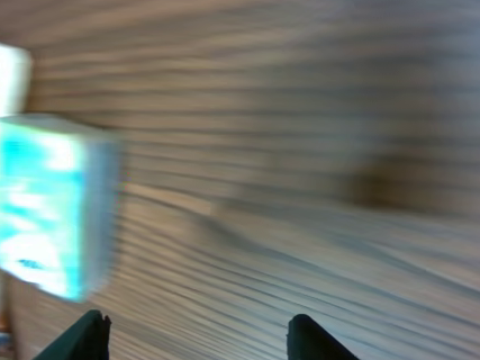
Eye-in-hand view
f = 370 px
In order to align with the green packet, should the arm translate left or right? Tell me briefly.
From what I can see, left.

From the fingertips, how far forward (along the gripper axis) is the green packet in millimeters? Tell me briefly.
The green packet is 63 mm ahead.

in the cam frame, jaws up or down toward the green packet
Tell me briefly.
Up, in the camera frame.

